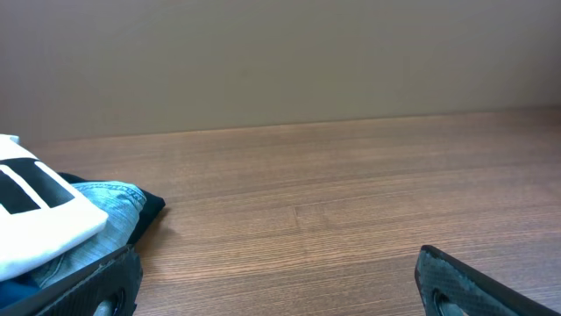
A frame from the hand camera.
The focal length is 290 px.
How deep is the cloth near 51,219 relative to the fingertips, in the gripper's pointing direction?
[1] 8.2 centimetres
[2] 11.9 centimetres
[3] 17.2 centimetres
[2]
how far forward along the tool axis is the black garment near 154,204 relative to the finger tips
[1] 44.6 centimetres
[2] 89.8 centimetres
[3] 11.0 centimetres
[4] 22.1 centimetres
[4]
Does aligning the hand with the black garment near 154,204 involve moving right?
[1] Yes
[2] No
[2]
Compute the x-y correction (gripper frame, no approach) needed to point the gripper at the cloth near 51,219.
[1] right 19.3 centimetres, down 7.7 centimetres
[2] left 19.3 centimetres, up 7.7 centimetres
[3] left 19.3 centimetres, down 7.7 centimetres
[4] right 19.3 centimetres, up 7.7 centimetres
[3]
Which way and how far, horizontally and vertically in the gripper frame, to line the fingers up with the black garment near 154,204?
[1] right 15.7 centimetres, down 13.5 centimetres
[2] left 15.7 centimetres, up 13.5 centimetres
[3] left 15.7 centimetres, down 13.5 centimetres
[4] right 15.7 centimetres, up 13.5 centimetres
[3]
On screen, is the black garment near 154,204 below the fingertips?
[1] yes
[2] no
[2]
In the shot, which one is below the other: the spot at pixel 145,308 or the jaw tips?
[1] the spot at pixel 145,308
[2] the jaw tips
[1]
